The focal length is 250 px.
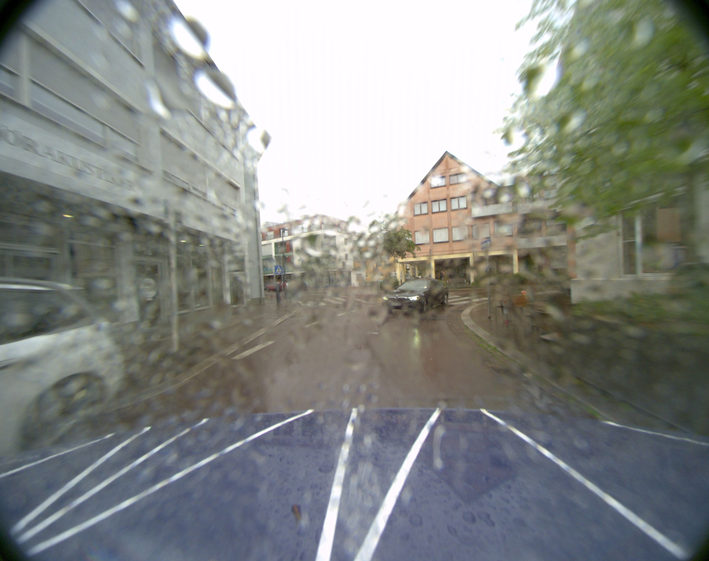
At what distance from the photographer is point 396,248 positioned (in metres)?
17.6

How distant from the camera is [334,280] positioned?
44186 millimetres

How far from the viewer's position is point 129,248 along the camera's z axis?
695 centimetres

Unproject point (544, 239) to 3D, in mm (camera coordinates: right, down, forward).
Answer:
(18729, -4289, 24706)

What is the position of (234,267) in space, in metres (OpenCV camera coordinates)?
(-8.83, -1.13, 18.15)

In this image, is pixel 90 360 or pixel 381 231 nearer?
pixel 90 360

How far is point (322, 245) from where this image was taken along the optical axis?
4237 centimetres

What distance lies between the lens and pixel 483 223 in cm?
2576

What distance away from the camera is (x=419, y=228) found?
28262 mm

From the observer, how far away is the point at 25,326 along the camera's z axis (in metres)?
2.14

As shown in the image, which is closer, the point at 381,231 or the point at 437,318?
the point at 437,318

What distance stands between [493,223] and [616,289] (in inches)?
814

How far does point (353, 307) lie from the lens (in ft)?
48.0

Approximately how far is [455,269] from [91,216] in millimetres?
32834

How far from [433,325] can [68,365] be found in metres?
8.16

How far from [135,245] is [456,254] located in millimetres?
26214

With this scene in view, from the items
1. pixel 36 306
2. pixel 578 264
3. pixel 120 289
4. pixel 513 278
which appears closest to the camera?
pixel 36 306

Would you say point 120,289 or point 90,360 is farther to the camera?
point 120,289

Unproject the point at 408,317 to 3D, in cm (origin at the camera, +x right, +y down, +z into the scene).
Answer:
(223, 143, 1050)

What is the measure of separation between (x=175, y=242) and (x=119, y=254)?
281 cm

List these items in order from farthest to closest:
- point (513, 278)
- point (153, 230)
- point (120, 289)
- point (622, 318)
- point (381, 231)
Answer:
1. point (513, 278)
2. point (381, 231)
3. point (153, 230)
4. point (120, 289)
5. point (622, 318)

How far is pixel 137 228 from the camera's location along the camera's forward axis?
6.68 metres

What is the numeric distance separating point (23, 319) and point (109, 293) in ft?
18.7
